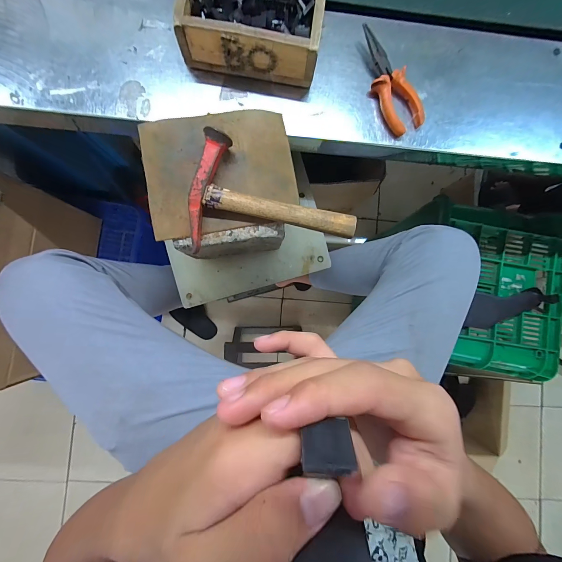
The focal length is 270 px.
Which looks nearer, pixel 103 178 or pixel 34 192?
pixel 34 192

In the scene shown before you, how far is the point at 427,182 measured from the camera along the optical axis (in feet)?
4.23

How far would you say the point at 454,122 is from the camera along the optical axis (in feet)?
1.36

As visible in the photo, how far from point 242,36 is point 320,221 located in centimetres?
24.6

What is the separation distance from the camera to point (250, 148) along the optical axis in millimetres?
360

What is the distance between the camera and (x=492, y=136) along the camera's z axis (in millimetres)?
421

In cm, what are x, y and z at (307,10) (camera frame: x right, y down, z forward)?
(3.4, -34.3, 34.9)

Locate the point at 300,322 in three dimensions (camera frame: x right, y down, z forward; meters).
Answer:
(0.086, 0.179, 1.190)

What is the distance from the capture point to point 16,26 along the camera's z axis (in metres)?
0.38

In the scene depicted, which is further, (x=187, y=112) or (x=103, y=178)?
(x=103, y=178)

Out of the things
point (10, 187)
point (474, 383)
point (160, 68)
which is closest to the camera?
point (160, 68)

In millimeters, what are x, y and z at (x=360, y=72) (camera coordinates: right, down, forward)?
(118, -310, 408)

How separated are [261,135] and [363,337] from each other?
0.32 metres

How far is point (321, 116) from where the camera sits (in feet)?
1.32

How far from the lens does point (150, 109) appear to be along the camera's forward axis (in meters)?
0.39

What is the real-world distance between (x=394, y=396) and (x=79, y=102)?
1.694 feet

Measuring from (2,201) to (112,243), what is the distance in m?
0.30

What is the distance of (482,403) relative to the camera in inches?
40.63

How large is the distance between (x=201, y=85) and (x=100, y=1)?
7.07 inches

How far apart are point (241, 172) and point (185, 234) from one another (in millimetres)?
108

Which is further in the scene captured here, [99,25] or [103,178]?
[103,178]

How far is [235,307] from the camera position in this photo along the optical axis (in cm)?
115.4

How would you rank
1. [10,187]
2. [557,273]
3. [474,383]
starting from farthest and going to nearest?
[474,383] > [557,273] > [10,187]
